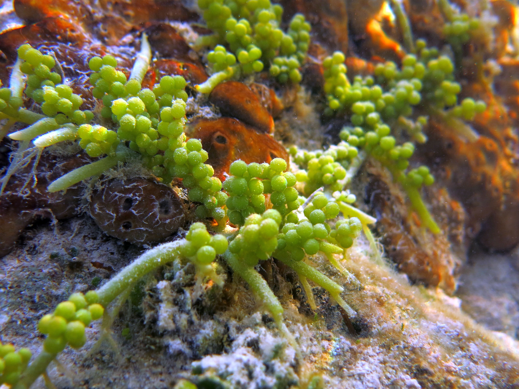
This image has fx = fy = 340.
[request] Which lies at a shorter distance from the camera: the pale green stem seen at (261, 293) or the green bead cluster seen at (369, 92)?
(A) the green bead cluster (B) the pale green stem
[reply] (B)
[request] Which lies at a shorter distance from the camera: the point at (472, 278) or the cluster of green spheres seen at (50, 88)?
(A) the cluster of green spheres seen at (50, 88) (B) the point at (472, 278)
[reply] (A)
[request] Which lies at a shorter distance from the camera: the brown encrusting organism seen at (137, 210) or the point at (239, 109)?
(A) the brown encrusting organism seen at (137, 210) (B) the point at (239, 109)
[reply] (A)
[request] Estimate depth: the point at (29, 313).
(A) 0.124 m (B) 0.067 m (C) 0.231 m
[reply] (A)
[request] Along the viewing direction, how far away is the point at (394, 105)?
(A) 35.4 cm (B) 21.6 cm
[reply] (B)
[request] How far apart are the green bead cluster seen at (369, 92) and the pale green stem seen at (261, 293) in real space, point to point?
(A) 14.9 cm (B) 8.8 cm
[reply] (A)
